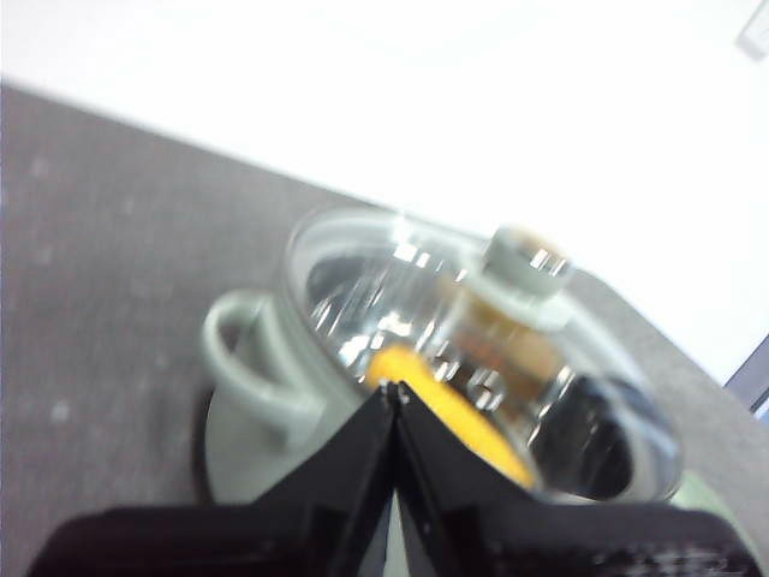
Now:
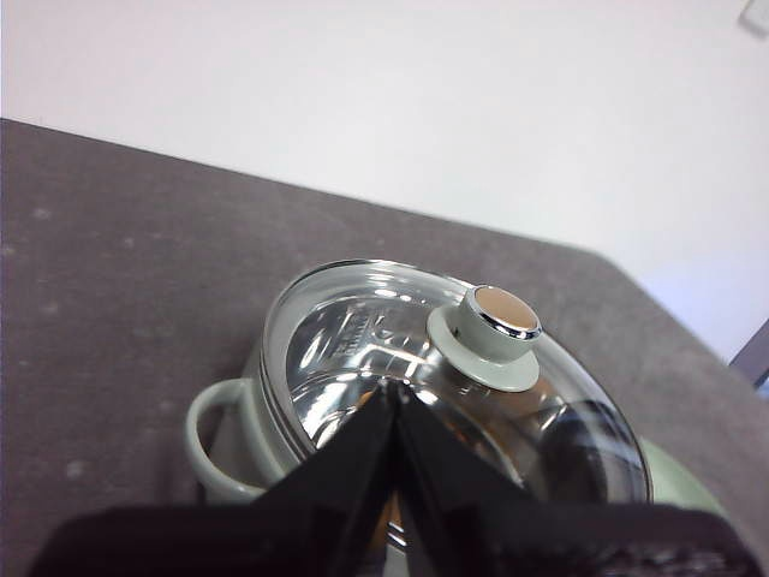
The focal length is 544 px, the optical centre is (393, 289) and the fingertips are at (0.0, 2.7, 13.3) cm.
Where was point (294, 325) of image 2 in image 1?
[313, 263]
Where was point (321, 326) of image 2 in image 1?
[336, 278]
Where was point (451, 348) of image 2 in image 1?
[481, 280]
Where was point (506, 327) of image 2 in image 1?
[537, 262]
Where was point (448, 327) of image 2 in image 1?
[476, 266]
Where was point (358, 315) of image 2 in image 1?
[373, 278]
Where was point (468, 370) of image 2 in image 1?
[497, 302]
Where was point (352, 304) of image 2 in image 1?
[368, 265]
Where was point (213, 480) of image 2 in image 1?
[233, 384]
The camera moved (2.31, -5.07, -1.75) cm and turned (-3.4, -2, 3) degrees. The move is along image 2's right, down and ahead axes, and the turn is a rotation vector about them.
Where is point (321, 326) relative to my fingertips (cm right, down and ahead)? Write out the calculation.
Match in image 1: (336, 278)
Lens distortion: small
Without the rotation = (336, 278) rotated by (3.4, 2, -3) degrees = (354, 248)
Shift in y = 248 - 326 = -78 px
Pixels from centre = 248 - 289 = -41 px
Depth = (focal length · move down - pixels from centre · move ahead) / shift = (544 · (-5.07) - (-41) · (-1.75)) / (-78) = (-2758.08 - 71.75) / (-78) = -2829.83 / (-78) = 36.3 cm
Right of the camera = (x - centre x) · depth / focal length = (321 - 393) · 36.3 / 544 = -4.8 cm
Down from the camera = (y - centre y) · depth / focal length = (326 - 289) · 36.3 / 544 = 2.5 cm
Offset = (right, down, depth) - fingertips = (-4.8, 2.5, 36.3) - (0.0, 2.7, 13.3) = (-4.8, -0.2, 23.0) cm
If I closed now, would that point be between the fingertips? no
